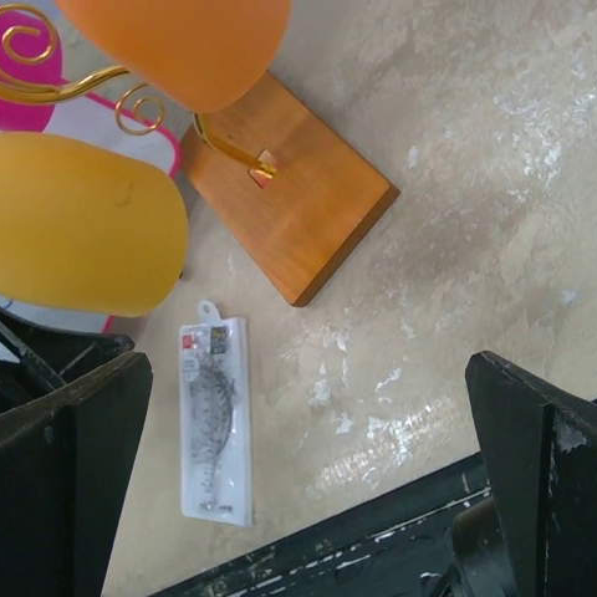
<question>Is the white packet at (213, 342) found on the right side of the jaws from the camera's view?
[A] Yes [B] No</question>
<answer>[B] No</answer>
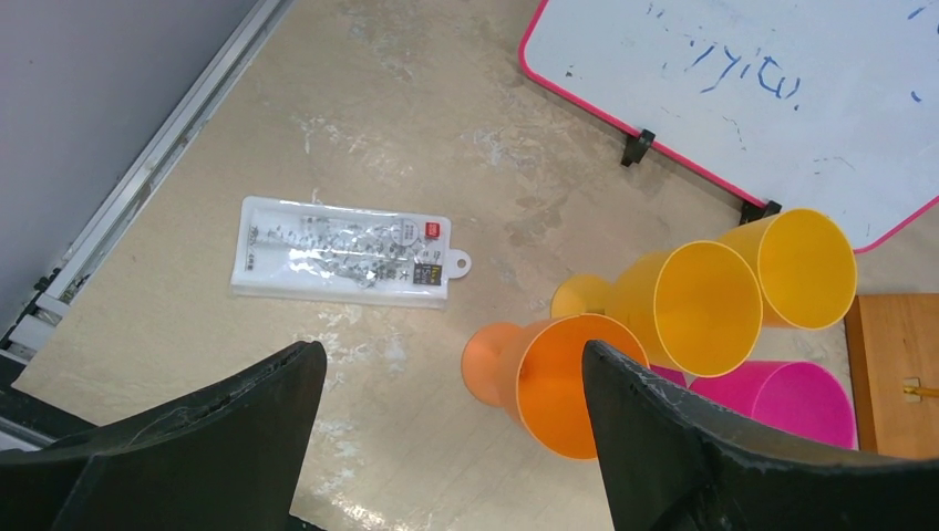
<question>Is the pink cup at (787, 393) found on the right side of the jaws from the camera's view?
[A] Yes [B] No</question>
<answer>[A] Yes</answer>
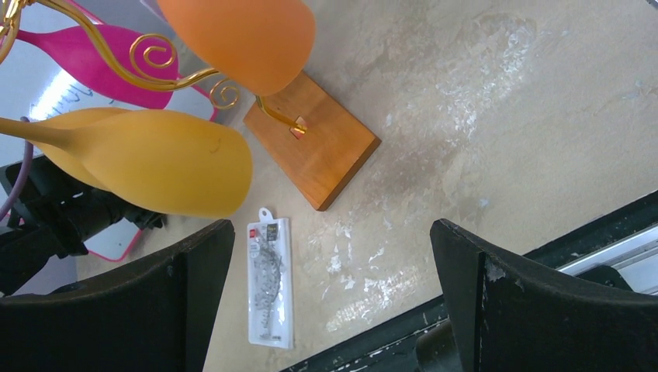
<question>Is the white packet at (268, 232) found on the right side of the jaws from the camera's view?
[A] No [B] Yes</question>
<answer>[A] No</answer>
